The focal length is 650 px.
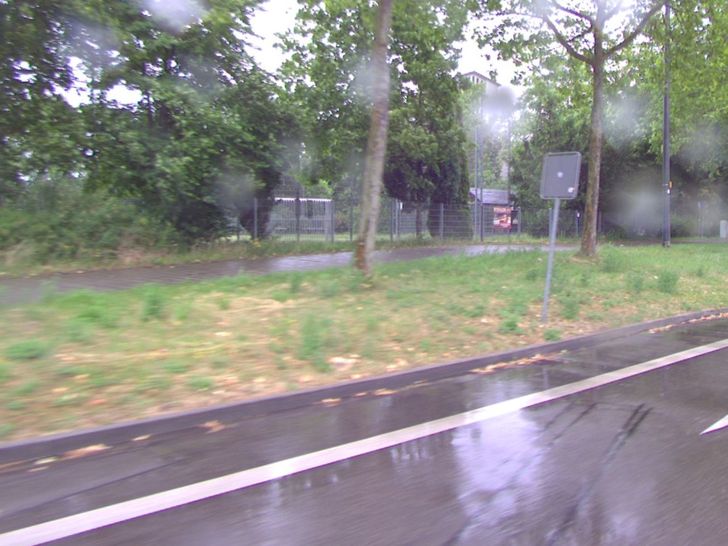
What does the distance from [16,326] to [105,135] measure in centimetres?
958

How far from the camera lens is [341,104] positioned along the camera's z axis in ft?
69.3

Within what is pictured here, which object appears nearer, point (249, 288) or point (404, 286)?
point (249, 288)

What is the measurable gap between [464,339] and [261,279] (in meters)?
4.08

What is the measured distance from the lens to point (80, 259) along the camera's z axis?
14180 millimetres

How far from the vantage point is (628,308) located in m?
10.8

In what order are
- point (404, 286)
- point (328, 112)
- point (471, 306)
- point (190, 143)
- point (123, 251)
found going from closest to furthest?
point (471, 306) < point (404, 286) < point (123, 251) < point (190, 143) < point (328, 112)

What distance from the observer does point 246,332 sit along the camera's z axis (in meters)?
7.50

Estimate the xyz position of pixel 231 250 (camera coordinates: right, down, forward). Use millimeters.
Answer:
(-3419, -578, 17257)

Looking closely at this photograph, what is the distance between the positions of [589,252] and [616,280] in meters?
3.78

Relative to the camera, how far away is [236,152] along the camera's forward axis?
1699cm

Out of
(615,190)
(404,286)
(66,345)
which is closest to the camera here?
(66,345)

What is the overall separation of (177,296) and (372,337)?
3035 millimetres

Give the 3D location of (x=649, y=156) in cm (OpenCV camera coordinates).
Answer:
(1586, -620, 3472)

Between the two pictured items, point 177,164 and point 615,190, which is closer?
point 177,164

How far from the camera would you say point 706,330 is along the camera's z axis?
9884 millimetres

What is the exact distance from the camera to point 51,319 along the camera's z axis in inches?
303

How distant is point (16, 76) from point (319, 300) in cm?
1352

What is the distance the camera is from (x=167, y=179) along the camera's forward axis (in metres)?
16.0

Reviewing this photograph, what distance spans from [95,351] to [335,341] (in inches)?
97.1

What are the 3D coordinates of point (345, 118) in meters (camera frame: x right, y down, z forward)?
(-0.57, -4.76, 20.72)

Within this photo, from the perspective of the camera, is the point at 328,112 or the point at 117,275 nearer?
the point at 117,275

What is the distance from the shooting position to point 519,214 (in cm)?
2693
